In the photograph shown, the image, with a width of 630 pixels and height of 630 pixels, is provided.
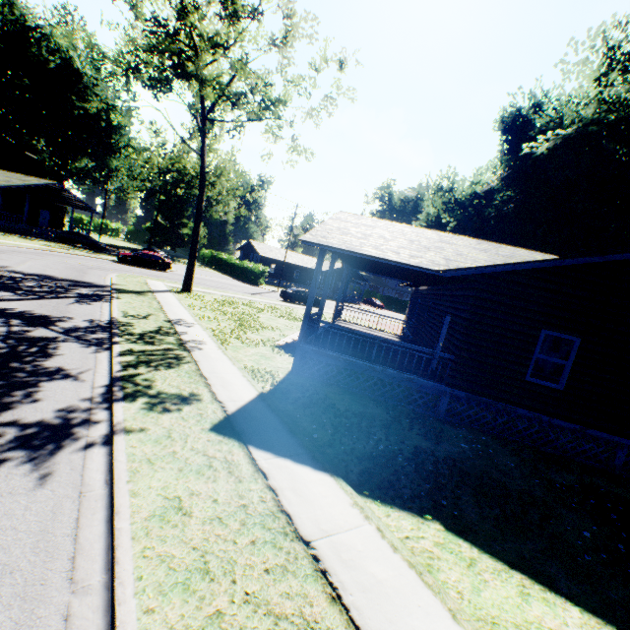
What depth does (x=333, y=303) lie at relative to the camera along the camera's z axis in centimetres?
4616

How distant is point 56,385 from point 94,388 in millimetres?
683

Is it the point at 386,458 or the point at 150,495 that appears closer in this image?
the point at 150,495

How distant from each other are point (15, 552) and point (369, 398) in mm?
8672

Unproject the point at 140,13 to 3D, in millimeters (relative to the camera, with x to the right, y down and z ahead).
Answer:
(-9811, -16941, 17688)

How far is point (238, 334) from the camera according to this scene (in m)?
14.3

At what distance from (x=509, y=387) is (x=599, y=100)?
20.2 m

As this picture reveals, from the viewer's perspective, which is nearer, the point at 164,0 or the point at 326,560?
the point at 326,560

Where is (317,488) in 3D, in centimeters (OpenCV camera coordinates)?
(4, 288, 522)

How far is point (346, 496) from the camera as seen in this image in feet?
17.1

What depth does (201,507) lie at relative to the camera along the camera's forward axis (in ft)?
14.0

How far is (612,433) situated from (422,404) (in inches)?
205

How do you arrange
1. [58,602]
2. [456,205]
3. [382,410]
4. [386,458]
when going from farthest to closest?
[456,205], [382,410], [386,458], [58,602]

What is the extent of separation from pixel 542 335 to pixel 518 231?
15395 millimetres

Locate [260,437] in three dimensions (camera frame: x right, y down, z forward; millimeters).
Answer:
(-1096, 2457, 6316)

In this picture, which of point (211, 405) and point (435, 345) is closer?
point (211, 405)

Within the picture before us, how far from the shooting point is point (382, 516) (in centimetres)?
509

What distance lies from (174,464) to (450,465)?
5.94 m

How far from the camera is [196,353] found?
1026 cm

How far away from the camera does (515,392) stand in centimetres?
955

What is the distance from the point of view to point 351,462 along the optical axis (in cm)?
642

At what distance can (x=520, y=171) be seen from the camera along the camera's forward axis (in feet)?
67.8

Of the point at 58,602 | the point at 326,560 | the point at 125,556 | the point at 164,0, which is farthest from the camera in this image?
the point at 164,0
